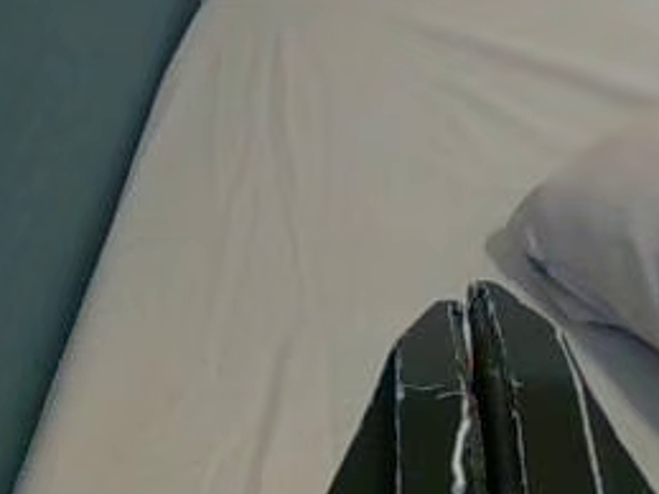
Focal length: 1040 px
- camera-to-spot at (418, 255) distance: 0.654 meters
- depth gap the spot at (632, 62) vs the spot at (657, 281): 0.266 meters
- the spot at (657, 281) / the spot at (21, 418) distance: 0.343 meters
